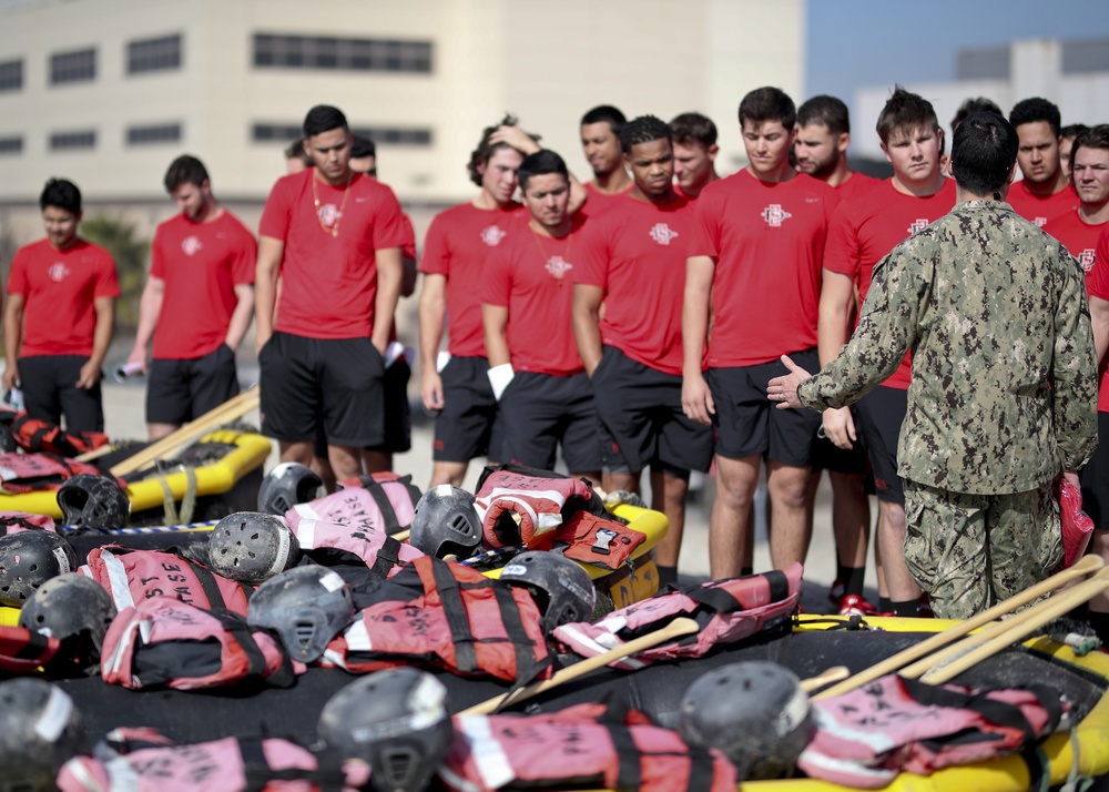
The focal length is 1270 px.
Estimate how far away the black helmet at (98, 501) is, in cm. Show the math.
Edge pixels: (57, 502), (130, 502)
Real size ≈ 37.7 cm
Size in the image = 130 - 57 = 73 px
Depth = focal length * real size / size in the image = 1270 * 37.7 / 73 = 655.9 cm
